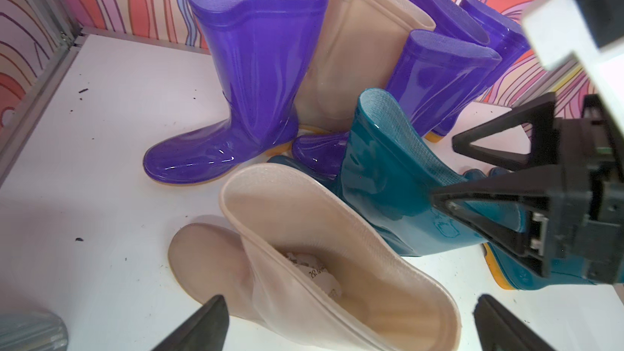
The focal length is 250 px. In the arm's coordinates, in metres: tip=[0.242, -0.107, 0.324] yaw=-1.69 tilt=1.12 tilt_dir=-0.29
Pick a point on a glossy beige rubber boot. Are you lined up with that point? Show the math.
Glossy beige rubber boot: at (393, 314)
Spot straight below the gripper: (269, 346)
Gap right in the picture ≈ 0.080 m
Gap up in the picture ≈ 0.015 m
Picture right, in the arm's axes = (cos(yaw), sin(yaw)) = (cos(-1.69), sin(-1.69)) = (-0.119, -0.993)
Picture up, in the arm's axes = (-sin(yaw), cos(yaw)) = (0.993, -0.119)
Move = gap right × picture right + gap up × picture up = 0.080 × (-0.119, -0.993) + 0.015 × (0.993, -0.119) = (0.005, -0.081) m
New position = tip + move = (0.242, -0.107) + (0.005, -0.081) = (0.247, -0.188) m
Length of the move = √(0.005² + (-0.081)²) = 0.081 m
Lined up (within 0.02 m)? 0.081 ≥ 0.02, so no
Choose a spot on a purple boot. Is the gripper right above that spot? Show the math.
Purple boot: at (259, 15)
Spot straight below the gripper: (269, 346)
Gap right in the picture ≈ -0.080 m
Gap up in the picture ≈ 0.249 m
Picture right, in the arm's axes = (cos(yaw), sin(yaw)) = (cos(-1.69), sin(-1.69)) = (-0.119, -0.993)
Picture up, in the arm's axes = (-sin(yaw), cos(yaw)) = (0.993, -0.119)
Move = gap right × picture right + gap up × picture up = -0.080 × (-0.119, -0.993) + 0.249 × (0.993, -0.119) = (0.257, 0.050) m
New position = tip + move = (0.242, -0.107) + (0.257, 0.050) = (0.499, -0.057) m
Length of the move = √(0.257² + 0.050²) = 0.262 m
Lined up (within 0.02 m)? 0.262 ≥ 0.02, so no
